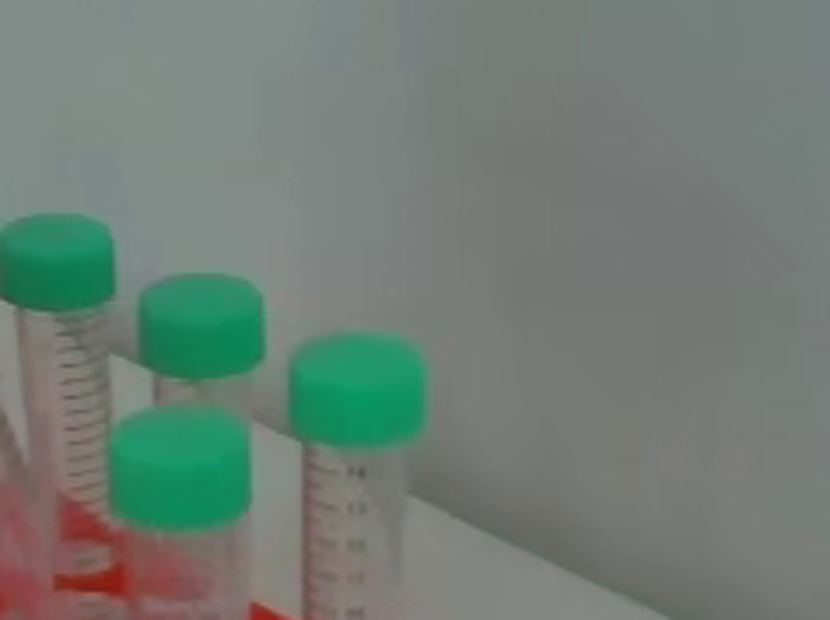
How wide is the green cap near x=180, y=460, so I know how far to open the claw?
20 mm.
